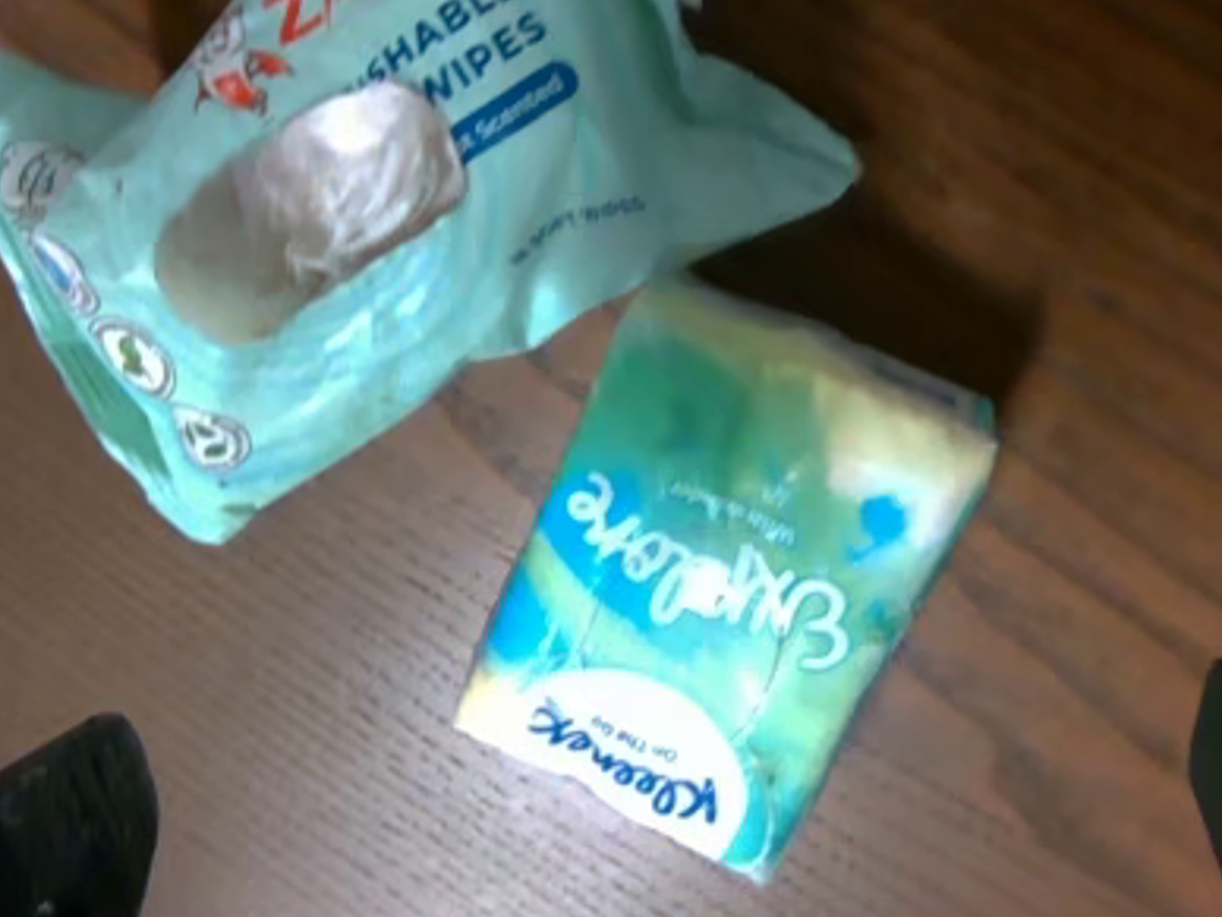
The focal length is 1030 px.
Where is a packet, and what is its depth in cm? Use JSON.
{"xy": [773, 471], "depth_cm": 13.1}
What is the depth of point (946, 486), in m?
0.127
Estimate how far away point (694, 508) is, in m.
0.134
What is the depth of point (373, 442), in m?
0.176
